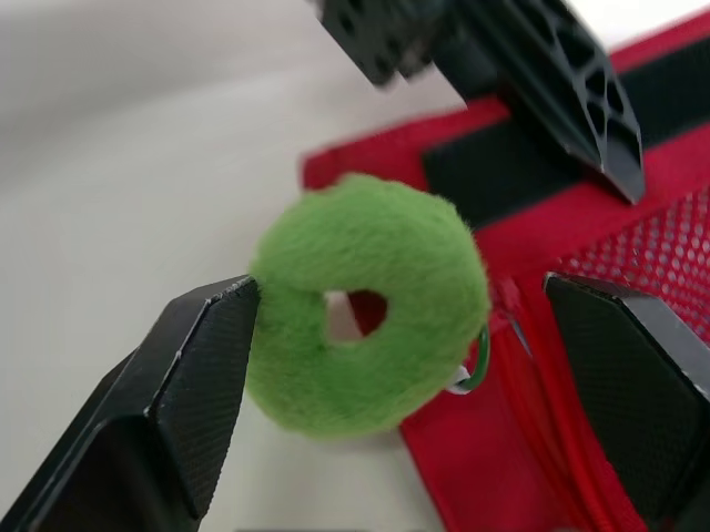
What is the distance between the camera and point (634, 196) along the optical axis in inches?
4.70

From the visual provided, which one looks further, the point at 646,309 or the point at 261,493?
the point at 261,493

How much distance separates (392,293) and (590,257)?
2.69 inches

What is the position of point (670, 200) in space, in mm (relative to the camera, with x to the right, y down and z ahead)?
(92, -19, 124)

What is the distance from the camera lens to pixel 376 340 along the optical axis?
0.106 meters

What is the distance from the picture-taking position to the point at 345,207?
99 mm

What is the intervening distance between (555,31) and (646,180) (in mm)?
51

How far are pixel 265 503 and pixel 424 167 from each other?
0.320 ft

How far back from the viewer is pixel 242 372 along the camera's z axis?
0.085 metres

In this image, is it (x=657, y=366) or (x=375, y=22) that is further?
(x=375, y=22)

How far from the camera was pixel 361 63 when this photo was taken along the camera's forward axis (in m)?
0.129

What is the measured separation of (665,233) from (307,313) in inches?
4.47

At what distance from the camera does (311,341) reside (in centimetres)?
10.7

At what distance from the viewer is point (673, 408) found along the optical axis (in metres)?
0.060

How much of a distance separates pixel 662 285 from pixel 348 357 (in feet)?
0.338

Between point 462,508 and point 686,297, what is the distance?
96 millimetres

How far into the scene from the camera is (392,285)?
0.326 ft

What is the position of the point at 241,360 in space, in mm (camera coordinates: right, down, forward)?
(-22, 19, 84)

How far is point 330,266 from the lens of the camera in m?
0.098

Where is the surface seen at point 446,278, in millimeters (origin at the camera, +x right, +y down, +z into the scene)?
(20, 3, 97)
